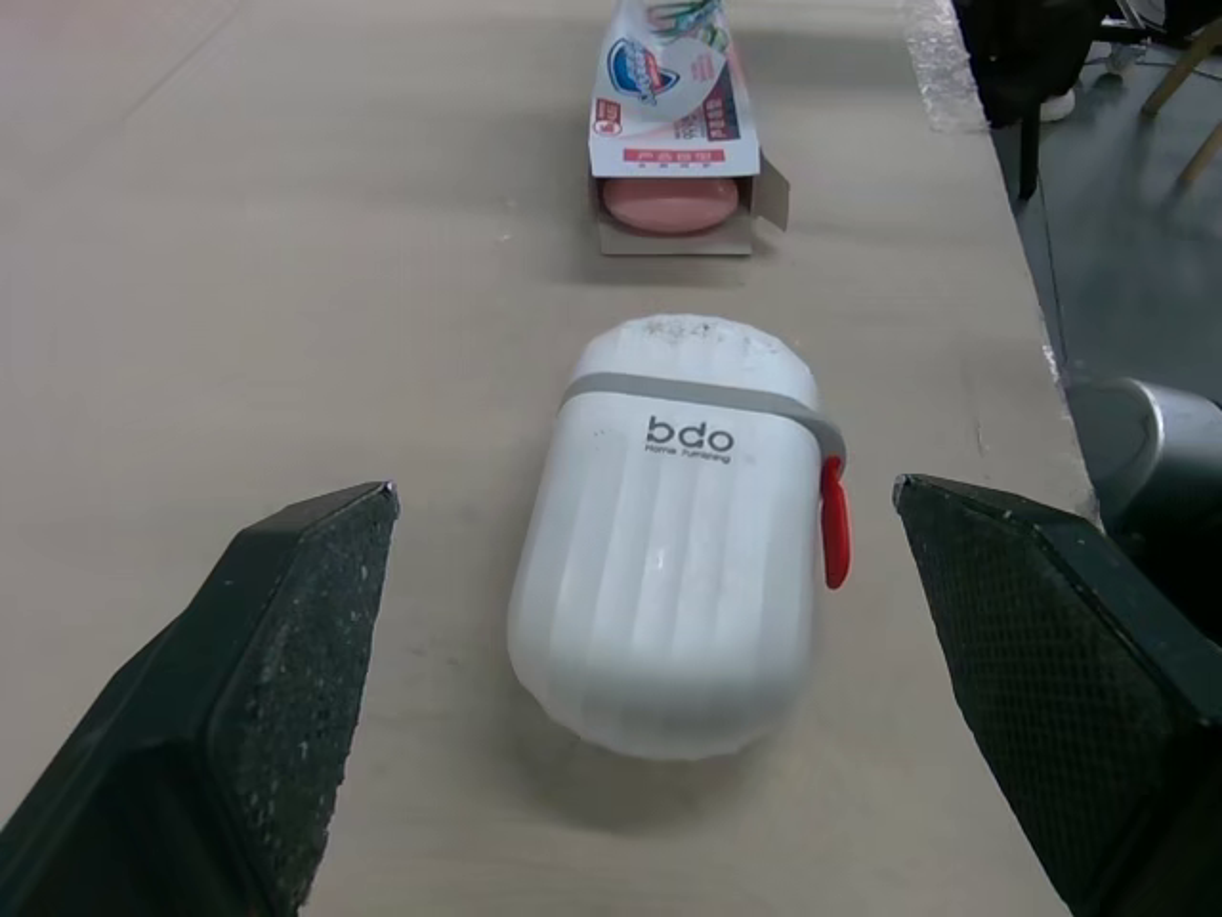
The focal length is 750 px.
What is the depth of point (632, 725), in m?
0.135
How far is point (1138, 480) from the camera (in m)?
0.322
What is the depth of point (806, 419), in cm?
17.3
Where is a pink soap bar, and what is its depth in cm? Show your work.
Pixel: (671, 203)
Edge pixels: (602, 207), (739, 207)
Size in the image = 739 - 602 = 137 px
Actual size ~ 4.9 cm
Distance from the camera = focal length * actual size / size in the image = 750 * 4.9 / 137 = 26.8 cm
